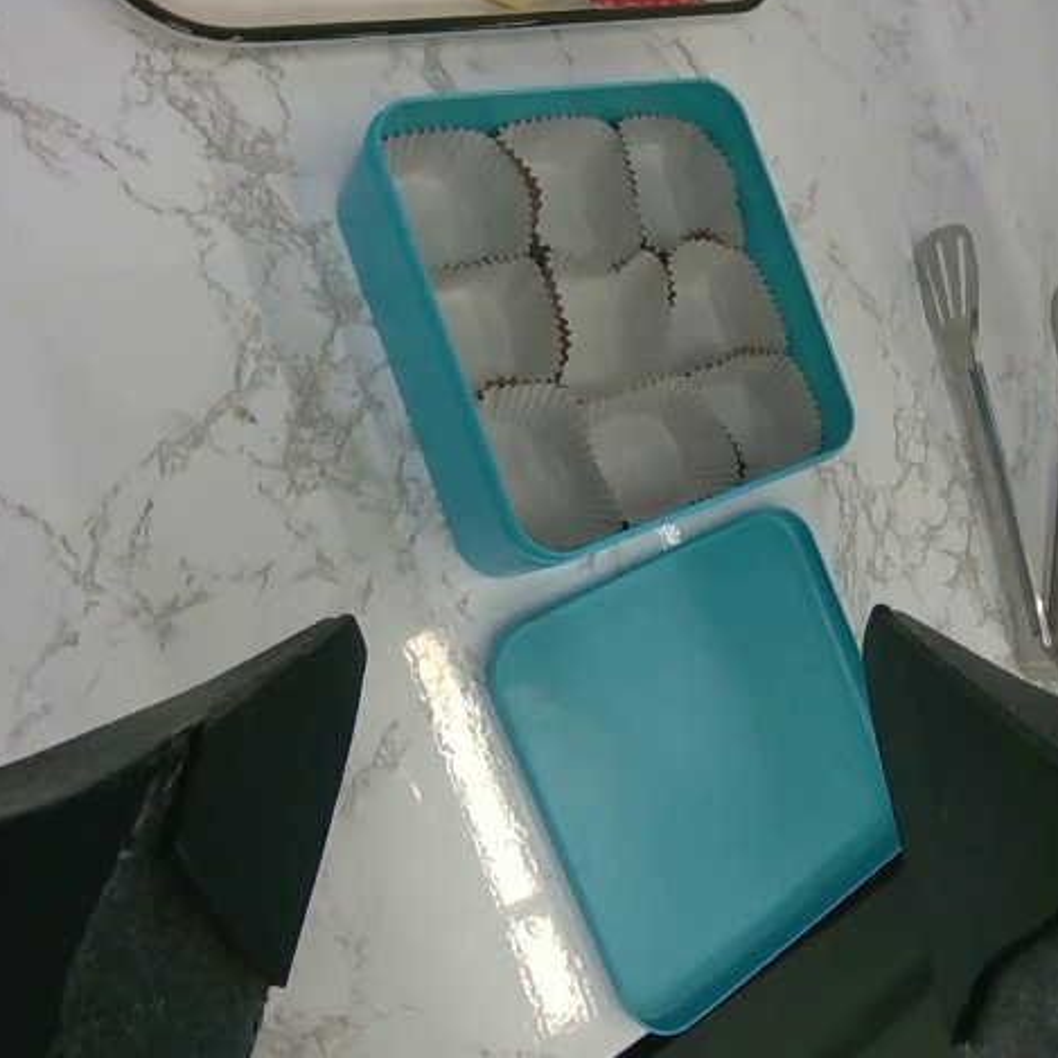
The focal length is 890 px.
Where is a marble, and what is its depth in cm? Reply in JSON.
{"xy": [150, 470], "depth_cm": 31.7}
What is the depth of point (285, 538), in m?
0.336
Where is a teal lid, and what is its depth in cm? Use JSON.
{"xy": [682, 707], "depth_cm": 40.9}
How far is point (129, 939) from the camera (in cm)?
7.9
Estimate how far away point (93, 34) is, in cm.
33.2
